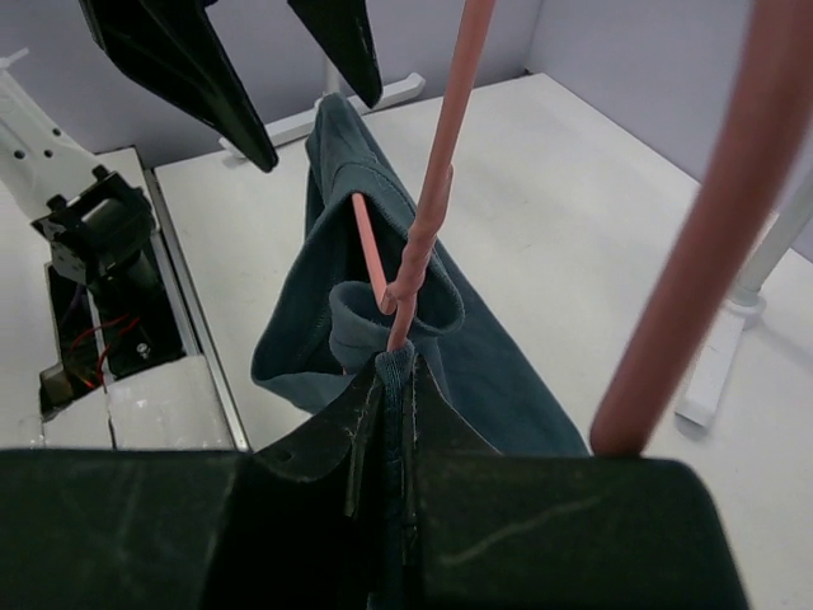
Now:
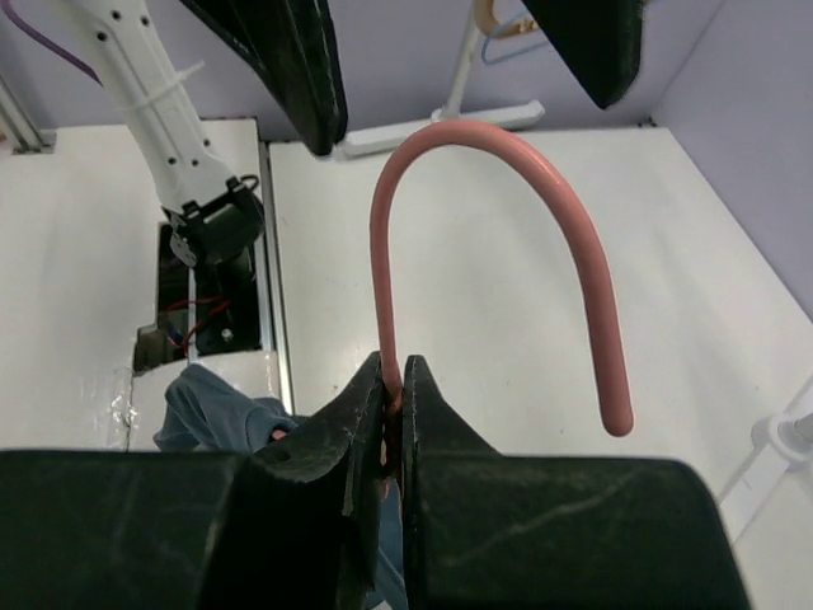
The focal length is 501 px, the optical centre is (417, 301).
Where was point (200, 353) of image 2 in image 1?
[116, 378]
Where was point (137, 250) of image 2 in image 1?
[26, 297]
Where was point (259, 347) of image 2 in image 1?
[183, 354]
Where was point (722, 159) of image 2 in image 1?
[599, 82]
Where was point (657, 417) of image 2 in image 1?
[611, 315]
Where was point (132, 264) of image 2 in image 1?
[22, 312]
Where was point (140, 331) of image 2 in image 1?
[43, 375]
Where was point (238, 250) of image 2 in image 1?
[131, 248]
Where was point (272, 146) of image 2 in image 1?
[158, 170]
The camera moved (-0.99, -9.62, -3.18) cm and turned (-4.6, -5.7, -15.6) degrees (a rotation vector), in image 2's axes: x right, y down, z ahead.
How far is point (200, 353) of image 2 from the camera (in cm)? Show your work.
Same point in image 1: (116, 378)
Lens distortion: small
Without the rotation = (116, 378) rotated by (4.6, 5.7, 15.6) degrees = (177, 262)
Disparity in y = 262 - 353 = -91 px
Pixels from centre = 262 - 301 = -39 px
Depth = (focal length · move down - pixels from centre · move ahead) / disparity = (501 · (-9.62) - (-39) · (-3.18)) / (-91) = (-4819.62 - 124.02) / (-91) = -4943.64 / (-91) = 54.3 cm
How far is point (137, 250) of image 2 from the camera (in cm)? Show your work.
Same point in image 1: (26, 297)
Lens distortion: small
Without the rotation = (26, 297) rotated by (4.6, 5.7, 15.6) degrees = (116, 166)
Disparity in y = 166 - 250 = -84 px
Pixels from centre = 166 - 301 = -135 px
Depth = (focal length · move down - pixels from centre · move ahead) / disparity = (501 · (-9.62) - (-135) · (-3.18)) / (-84) = (-4819.62 - 429.3) / (-84) = -5248.92 / (-84) = 62.5 cm
